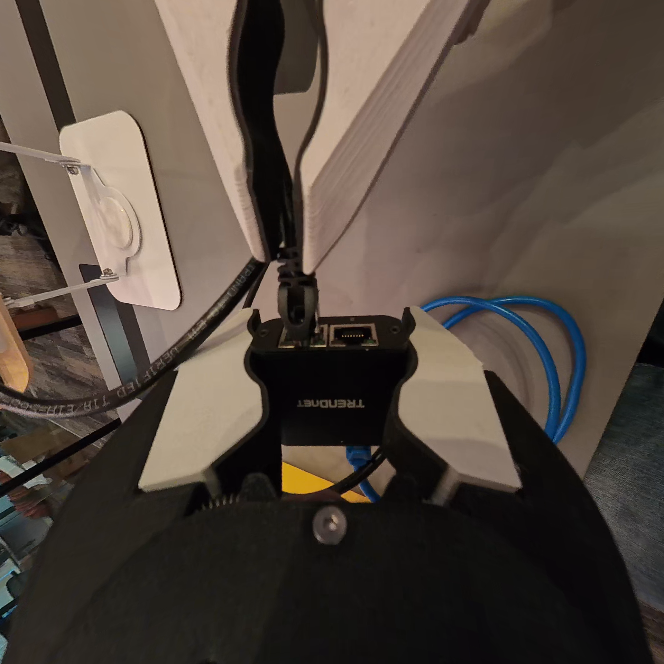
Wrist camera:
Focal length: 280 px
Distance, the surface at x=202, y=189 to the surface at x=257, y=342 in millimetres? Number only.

276

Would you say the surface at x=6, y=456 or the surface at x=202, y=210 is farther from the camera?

surface at x=6, y=456

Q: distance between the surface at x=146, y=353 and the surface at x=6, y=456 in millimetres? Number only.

3939

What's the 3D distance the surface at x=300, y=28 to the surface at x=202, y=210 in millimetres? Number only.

266

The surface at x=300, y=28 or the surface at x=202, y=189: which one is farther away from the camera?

surface at x=202, y=189

